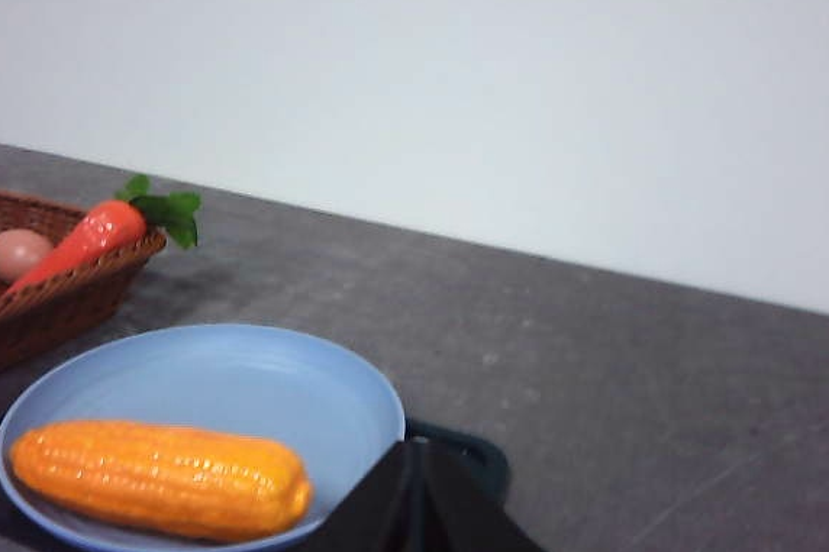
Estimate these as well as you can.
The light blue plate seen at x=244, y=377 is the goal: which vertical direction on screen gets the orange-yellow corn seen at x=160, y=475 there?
up
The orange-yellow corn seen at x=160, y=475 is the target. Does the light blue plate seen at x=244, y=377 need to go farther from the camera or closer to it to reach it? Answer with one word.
closer
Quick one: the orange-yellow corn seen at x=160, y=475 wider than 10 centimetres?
no
